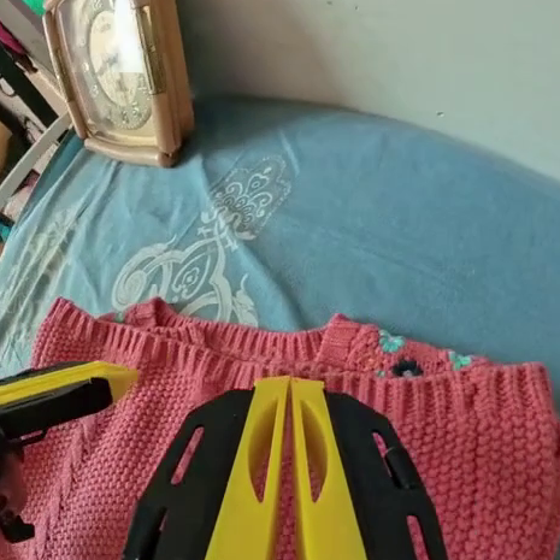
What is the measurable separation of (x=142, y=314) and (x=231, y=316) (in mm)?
102

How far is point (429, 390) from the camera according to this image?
0.196m

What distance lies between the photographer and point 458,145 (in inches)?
13.12

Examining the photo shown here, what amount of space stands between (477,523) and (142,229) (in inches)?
18.94

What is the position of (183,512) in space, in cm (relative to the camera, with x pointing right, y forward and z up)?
(-2.2, 6.0, -4.9)

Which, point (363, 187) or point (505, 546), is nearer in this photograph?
point (505, 546)

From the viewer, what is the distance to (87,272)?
0.457 m

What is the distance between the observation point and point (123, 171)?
55.9 centimetres

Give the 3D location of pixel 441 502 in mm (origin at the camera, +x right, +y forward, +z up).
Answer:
(98, 153, -124)

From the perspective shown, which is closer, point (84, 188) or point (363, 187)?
point (363, 187)

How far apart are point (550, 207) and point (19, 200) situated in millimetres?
2146

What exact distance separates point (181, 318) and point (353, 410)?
271 millimetres

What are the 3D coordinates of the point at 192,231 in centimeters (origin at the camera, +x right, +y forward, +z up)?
(-10.4, 40.6, 6.1)

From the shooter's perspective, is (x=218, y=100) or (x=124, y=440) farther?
(x=218, y=100)

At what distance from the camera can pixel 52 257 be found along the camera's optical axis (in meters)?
0.524

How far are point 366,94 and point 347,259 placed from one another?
0.774 ft

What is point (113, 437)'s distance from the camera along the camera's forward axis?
0.251 metres

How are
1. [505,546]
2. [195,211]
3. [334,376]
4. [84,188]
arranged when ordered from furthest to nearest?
[84,188]
[195,211]
[334,376]
[505,546]

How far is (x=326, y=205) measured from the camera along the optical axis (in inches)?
13.63

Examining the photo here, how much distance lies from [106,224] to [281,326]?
36.1 centimetres

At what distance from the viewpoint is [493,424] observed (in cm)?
16.9

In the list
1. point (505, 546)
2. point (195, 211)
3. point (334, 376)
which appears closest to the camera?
point (505, 546)

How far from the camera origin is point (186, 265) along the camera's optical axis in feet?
1.247
